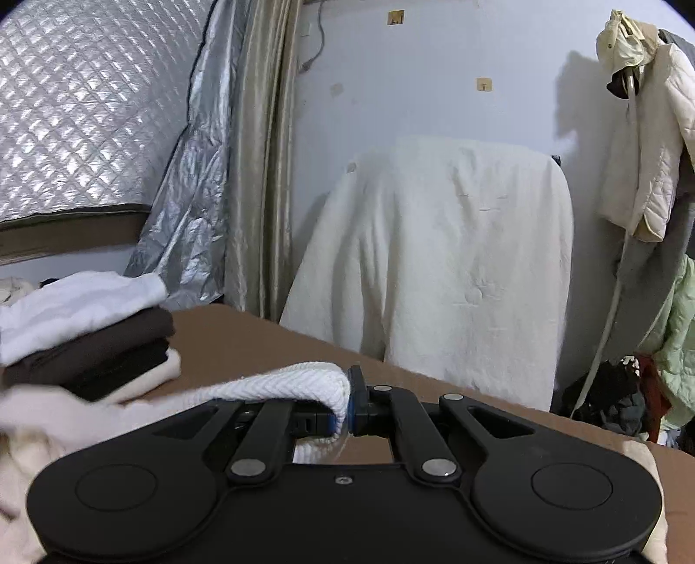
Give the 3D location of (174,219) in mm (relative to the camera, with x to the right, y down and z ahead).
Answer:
(-599, -318, 1043)

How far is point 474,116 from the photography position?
971mm

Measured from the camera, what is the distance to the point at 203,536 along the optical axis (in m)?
0.039

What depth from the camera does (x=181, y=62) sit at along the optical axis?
2.723 feet

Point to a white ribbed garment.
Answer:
[278, 382]

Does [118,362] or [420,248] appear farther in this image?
[420,248]

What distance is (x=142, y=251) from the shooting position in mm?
992

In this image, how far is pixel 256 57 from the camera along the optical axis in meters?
0.966

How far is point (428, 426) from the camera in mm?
76

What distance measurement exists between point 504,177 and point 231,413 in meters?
0.860

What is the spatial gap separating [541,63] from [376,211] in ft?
3.040

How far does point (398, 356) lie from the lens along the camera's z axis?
79.2 centimetres

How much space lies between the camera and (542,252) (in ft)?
2.269

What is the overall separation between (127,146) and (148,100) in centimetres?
18.2

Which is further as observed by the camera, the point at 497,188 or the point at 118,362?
the point at 497,188

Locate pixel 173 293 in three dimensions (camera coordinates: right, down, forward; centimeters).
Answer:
(-61.8, -5.3, 110.0)

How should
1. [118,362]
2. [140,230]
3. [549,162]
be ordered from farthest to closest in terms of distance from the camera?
[140,230], [549,162], [118,362]

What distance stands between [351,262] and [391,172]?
0.276 m
